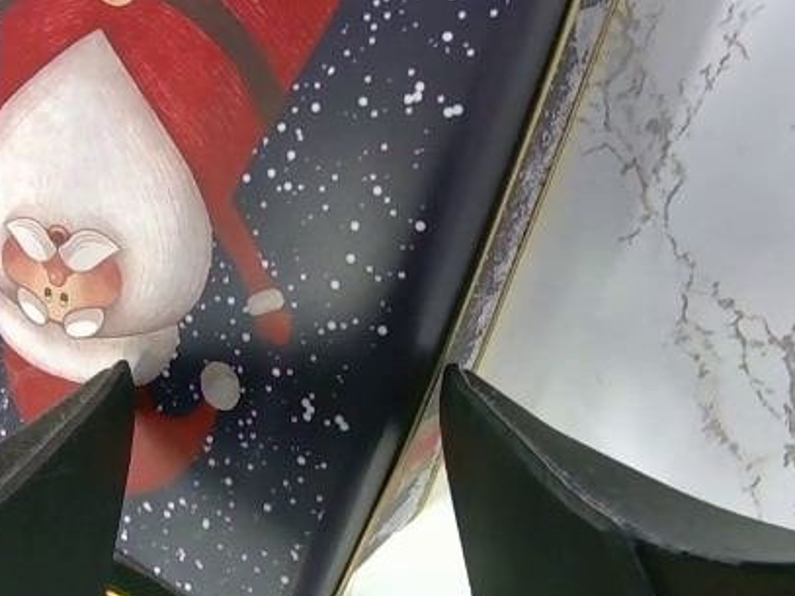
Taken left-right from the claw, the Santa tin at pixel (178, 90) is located two centimetres left.
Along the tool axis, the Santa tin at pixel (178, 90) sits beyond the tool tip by four centimetres.
